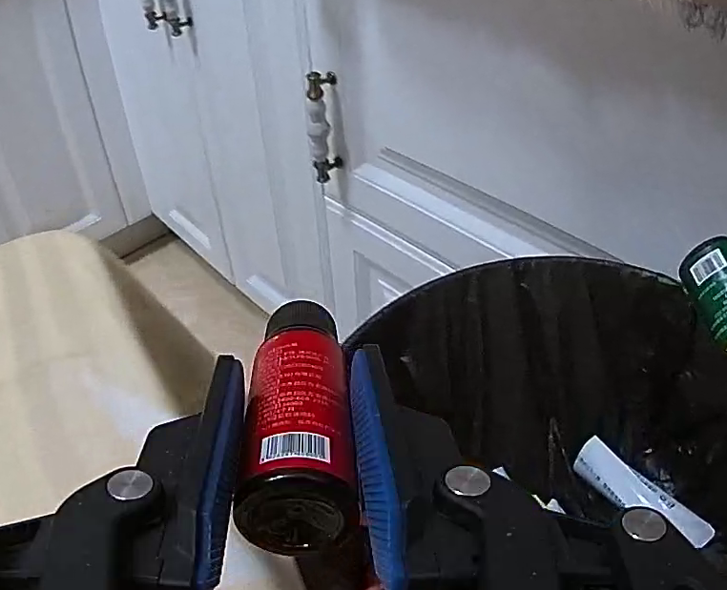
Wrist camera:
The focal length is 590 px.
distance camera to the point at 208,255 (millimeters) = 1060
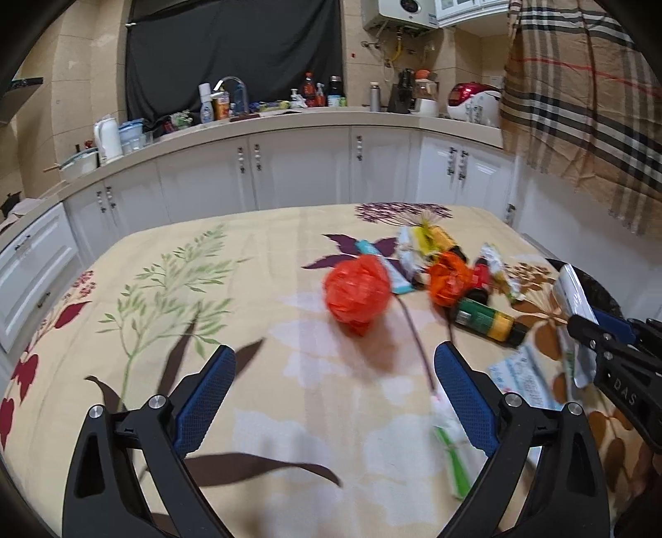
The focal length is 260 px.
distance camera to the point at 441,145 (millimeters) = 918
